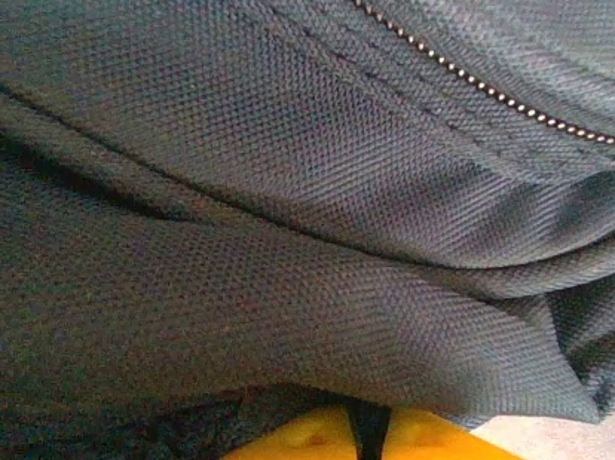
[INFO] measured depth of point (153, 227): 80 millimeters
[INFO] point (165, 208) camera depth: 82 millimeters
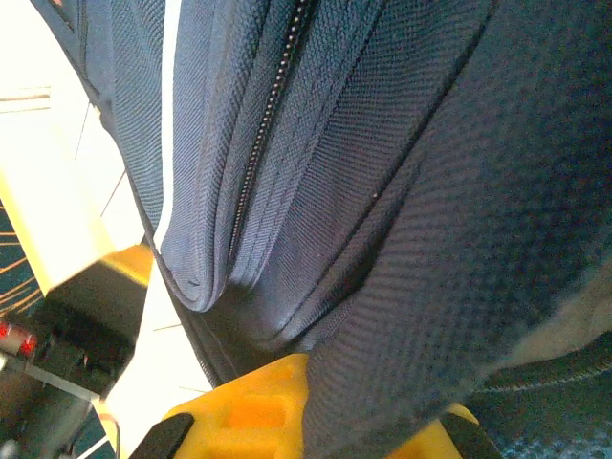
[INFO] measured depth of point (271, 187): 109 millimeters
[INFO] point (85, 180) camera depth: 593 millimeters
